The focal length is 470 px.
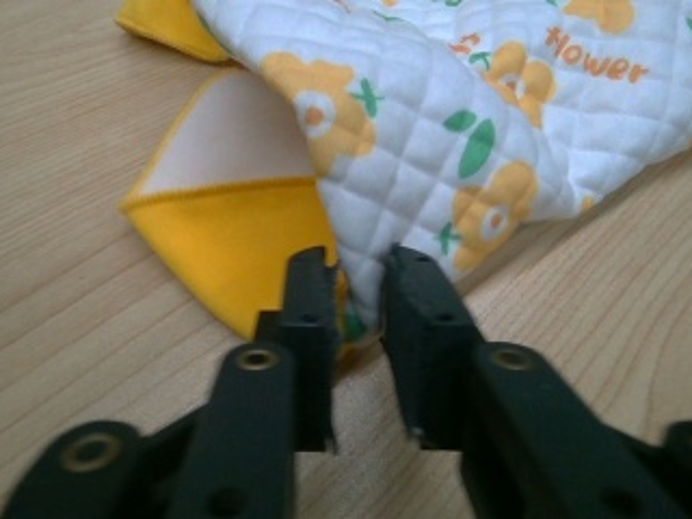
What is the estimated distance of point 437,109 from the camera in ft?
0.324

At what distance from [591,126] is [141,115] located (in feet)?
0.470

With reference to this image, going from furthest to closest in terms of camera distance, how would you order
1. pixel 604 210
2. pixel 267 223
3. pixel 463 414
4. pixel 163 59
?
pixel 163 59 > pixel 604 210 > pixel 267 223 > pixel 463 414

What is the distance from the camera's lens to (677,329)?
13.1cm

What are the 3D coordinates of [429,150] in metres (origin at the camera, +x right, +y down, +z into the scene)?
(0.017, -0.023, 0.099)

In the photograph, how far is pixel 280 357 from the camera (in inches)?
2.76

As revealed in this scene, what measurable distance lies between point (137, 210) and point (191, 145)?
0.109 ft

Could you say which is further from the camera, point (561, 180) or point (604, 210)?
point (604, 210)

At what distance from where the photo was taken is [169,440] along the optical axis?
6.3 cm

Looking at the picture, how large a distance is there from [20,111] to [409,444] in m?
0.171

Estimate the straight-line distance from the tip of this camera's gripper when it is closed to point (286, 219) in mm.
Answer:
29

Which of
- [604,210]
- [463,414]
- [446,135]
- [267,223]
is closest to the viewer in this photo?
[463,414]

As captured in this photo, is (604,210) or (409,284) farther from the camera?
(604,210)

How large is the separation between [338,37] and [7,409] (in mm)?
119

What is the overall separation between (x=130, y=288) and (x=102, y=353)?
19mm

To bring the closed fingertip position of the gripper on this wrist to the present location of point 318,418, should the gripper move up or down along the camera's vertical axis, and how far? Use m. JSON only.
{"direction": "down", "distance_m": 0.018}

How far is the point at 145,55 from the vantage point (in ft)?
0.579

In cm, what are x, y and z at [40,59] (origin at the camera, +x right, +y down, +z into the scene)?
(-11.9, -7.8, 17.3)

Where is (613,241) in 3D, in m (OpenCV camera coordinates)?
(0.078, -0.005, 0.144)

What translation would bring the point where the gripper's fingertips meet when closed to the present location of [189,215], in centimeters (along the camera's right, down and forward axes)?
(-4.6, -2.0, 2.0)

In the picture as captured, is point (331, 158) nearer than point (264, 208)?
Yes

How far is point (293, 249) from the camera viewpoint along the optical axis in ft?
0.399

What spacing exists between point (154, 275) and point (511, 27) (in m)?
0.129

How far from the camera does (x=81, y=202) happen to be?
142 millimetres

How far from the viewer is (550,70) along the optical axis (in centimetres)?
14.3

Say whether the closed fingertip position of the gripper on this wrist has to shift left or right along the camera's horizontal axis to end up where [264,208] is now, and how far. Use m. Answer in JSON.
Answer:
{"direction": "left", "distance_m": 0.024}

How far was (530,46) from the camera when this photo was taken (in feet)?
0.468
